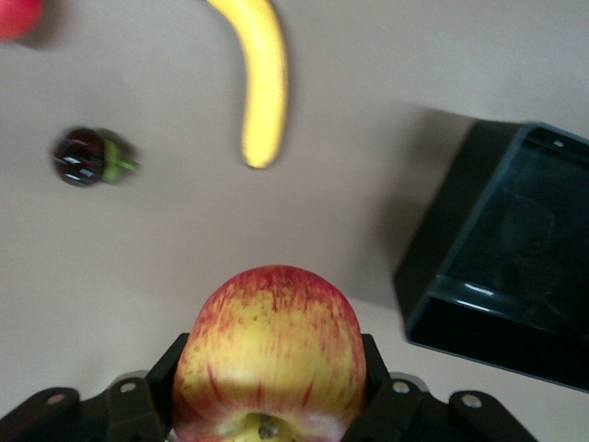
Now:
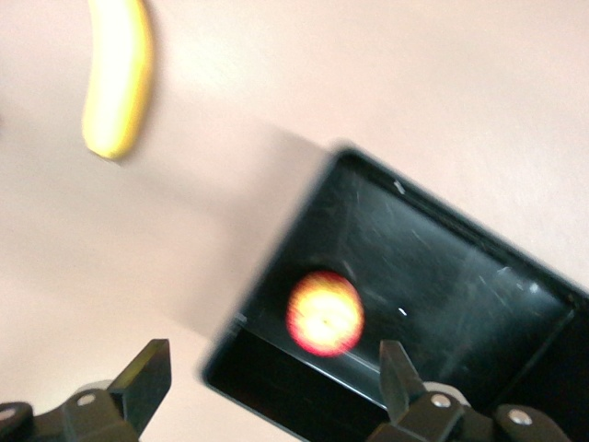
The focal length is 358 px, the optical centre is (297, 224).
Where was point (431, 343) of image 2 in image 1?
[562, 264]
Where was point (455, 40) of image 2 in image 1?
out of view
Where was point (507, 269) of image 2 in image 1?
out of view
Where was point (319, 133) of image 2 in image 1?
[456, 102]
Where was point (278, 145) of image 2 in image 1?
[418, 122]
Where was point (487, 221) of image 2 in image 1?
out of view
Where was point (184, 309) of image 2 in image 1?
[343, 282]
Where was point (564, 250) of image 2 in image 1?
out of view
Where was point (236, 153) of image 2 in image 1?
[379, 137]
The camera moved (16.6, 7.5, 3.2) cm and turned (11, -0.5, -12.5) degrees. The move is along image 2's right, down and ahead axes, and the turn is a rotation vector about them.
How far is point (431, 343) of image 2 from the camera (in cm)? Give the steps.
Match in image 1: (562, 264)
Lens distortion: small
With the camera's turn undone = (562, 264) rotated by (-11, 0.5, 12.5) degrees = (559, 398)
Parallax in x = 559 - 431 = 128 px
Pixels from centre = 559 - 297 = 262 px
Depth = (focal length × move right - pixels from centre × move ahead) / parallax = (358 × 16.6 - 262 × 3.2) / 128 = (5942.8 - 838.4) / 128 = 5104.4 / 128 = 39.9 cm
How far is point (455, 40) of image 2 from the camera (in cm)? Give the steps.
Match in image 1: out of view, so can't triangulate
Estimated depth ≈ 32.9 cm
